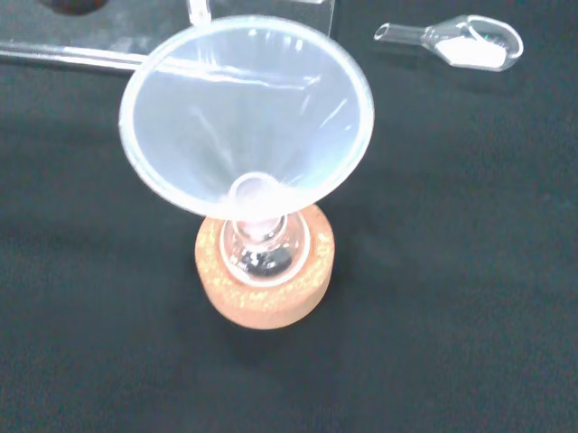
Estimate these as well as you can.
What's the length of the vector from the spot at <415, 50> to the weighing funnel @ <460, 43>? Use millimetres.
Looks like 32 millimetres.
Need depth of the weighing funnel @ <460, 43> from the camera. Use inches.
Looks like 16.3 inches.
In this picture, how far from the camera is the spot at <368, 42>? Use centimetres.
Looks like 42.8 centimetres.
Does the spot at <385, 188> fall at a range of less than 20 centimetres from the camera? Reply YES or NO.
NO
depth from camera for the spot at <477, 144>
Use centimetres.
The camera is 38.1 centimetres from the spot at <477, 144>.
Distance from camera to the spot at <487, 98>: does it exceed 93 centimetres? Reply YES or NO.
NO
